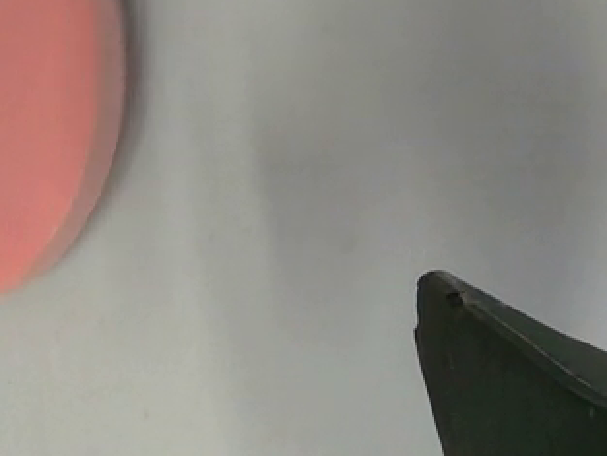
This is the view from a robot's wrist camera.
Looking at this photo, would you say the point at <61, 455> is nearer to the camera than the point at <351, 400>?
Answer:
No
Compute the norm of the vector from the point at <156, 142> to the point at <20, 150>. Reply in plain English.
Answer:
A straight line from the point at <156, 142> to the point at <20, 150> would be 1.8 inches long.
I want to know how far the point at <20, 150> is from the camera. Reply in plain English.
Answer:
Measured from the camera, the point at <20, 150> is 9.4 inches away.
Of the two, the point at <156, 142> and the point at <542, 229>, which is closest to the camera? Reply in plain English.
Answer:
Of the point at <156, 142> and the point at <542, 229>, nearest the camera position is the point at <542, 229>.
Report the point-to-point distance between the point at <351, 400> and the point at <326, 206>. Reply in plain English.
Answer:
Measured point to point, the point at <351, 400> and the point at <326, 206> are 2.4 inches apart.
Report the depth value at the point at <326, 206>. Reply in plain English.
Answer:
From the viewpoint of this photo, the point at <326, 206> is 9.2 inches away.
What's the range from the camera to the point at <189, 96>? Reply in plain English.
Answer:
Along the camera's viewing axis, the point at <189, 96> is 9.6 inches out.
